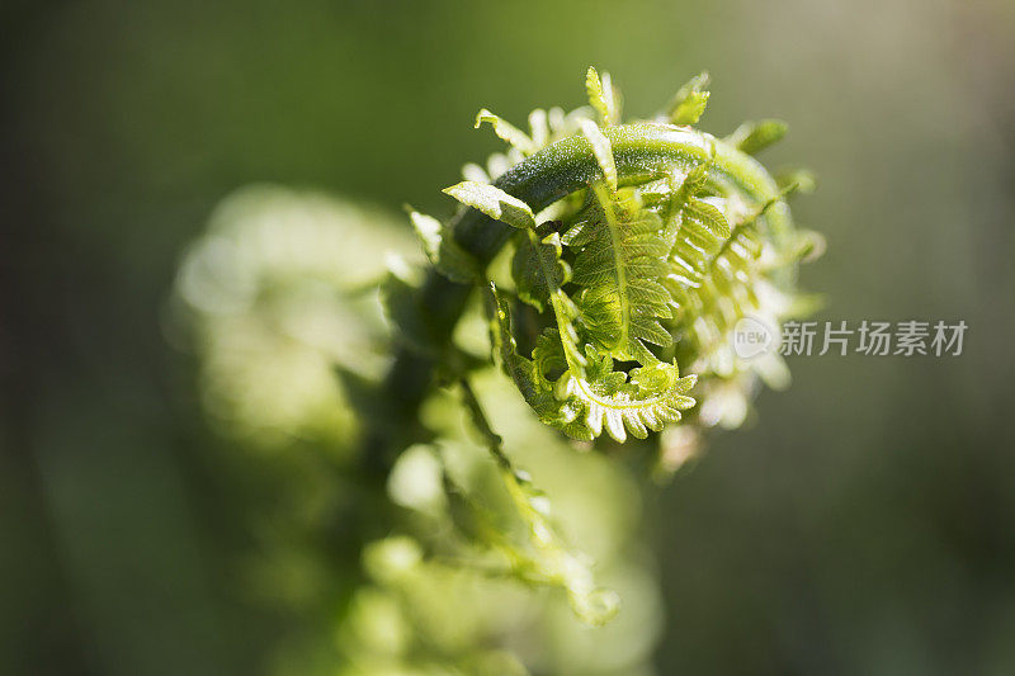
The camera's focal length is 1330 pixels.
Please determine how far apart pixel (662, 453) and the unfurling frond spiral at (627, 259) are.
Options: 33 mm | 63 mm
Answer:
33 mm
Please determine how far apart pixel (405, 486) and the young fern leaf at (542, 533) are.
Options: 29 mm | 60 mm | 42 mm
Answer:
42 mm
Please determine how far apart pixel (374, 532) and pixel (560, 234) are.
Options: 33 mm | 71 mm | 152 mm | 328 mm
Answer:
71 mm
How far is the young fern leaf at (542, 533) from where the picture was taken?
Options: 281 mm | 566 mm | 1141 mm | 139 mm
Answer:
139 mm
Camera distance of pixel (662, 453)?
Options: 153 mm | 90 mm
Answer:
153 mm
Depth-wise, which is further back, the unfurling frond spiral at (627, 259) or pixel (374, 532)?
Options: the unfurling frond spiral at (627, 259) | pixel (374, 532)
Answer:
pixel (374, 532)
